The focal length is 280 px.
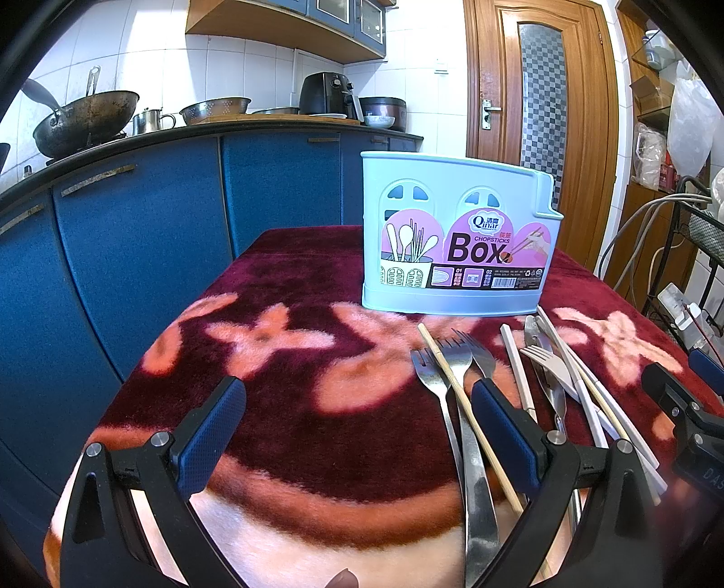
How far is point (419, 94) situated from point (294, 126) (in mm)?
1077

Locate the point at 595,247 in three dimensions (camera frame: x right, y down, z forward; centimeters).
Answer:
(130.0, -29.9, 110.8)

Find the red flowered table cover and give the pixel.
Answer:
(294, 362)

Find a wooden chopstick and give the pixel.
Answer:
[474, 424]

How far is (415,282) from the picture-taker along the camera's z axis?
23.7 centimetres

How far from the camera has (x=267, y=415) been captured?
5.52 inches

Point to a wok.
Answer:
(86,117)

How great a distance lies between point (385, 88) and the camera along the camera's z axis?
4.303 feet

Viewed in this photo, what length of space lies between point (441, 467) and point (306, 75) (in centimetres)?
170.2

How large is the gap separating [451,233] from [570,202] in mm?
1467

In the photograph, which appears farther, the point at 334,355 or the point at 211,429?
the point at 334,355

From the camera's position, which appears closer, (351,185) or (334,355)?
(334,355)

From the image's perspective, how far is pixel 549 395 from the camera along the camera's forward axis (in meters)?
0.14

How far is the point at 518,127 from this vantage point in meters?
1.08

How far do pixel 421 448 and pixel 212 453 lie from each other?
0.10m

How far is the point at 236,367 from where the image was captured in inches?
6.71

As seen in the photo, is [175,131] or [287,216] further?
[287,216]

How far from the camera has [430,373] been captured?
173 millimetres

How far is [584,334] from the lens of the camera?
0.20 metres

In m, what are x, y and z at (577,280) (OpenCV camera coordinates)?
(0.320, -0.031, 0.319)
